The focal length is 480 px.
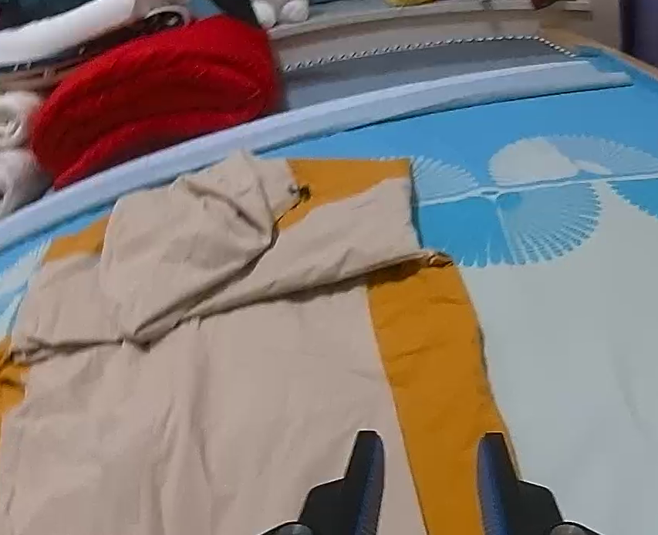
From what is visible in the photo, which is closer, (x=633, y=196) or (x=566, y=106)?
(x=633, y=196)

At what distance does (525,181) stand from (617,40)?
114.0 cm

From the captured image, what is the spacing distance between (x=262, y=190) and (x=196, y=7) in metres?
0.787

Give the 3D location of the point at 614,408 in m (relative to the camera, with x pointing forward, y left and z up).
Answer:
(0.296, -0.209, -0.103)

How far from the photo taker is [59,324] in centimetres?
54.1

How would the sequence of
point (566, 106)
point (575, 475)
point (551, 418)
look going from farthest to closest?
1. point (566, 106)
2. point (551, 418)
3. point (575, 475)

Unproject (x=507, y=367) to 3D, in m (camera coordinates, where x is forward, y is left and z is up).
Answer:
(0.355, -0.141, -0.079)

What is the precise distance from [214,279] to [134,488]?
243 millimetres

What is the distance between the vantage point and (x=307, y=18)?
1.371 m

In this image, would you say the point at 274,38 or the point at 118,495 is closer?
the point at 118,495

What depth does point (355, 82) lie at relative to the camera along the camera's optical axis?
3.715 feet

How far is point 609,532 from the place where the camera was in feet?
0.736

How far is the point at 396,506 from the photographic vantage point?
0.896 feet

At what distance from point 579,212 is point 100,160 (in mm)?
950

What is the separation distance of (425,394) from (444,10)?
1311 mm

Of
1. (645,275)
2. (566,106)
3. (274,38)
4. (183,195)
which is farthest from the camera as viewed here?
(274,38)

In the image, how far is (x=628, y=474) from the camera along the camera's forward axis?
0.251m

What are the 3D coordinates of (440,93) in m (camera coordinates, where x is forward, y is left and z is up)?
(0.894, -0.209, 0.351)

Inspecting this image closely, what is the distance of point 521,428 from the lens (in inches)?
12.05

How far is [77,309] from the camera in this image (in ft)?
1.817

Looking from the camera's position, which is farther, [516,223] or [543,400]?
[516,223]

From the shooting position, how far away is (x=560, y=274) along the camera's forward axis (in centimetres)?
42.7

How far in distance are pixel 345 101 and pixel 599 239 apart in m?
0.646
